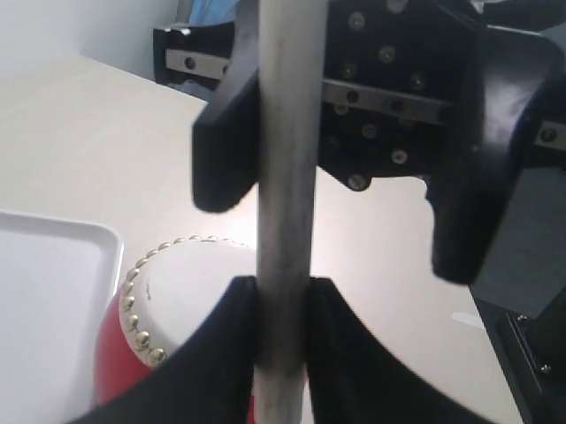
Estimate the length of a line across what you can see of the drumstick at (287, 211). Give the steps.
True size ≈ 1.3 cm
Opposite edges: (258, 211), (313, 212)
Apparent size = √((313 - 258)² + (212 - 211)²) = 55 px
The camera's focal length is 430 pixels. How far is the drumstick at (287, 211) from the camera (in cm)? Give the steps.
Depth = focal length × true size / apparent size = 430 × 1.3 / 55 = 10.2 cm
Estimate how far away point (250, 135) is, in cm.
9.9
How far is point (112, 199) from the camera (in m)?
0.488
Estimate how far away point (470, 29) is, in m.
0.136
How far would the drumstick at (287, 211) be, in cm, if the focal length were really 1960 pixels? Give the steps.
Depth = focal length × true size / apparent size = 1960 × 1.3 / 55 = 46.3 cm
